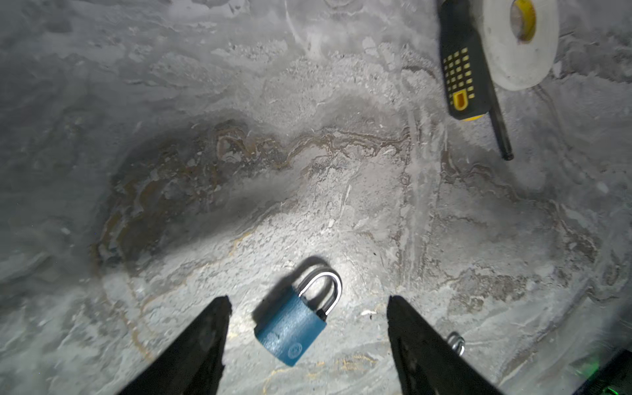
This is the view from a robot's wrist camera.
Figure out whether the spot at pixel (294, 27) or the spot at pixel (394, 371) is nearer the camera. The spot at pixel (294, 27)
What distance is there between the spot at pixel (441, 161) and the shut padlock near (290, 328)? About 0.178 metres
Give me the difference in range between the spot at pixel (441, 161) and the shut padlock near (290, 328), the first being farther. About 0.057 metres
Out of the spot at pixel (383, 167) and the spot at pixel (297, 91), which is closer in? The spot at pixel (297, 91)
